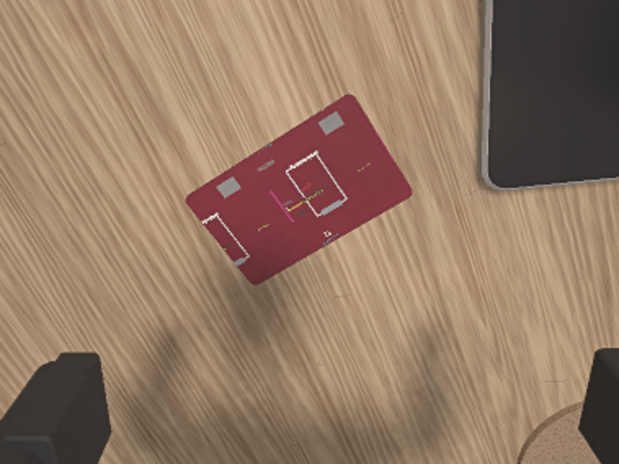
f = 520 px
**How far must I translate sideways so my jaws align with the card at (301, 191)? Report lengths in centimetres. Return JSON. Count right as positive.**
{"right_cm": -1.0}

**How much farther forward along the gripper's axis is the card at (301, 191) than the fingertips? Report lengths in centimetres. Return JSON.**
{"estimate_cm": 12.0}

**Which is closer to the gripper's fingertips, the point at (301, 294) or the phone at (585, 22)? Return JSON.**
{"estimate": "point at (301, 294)"}

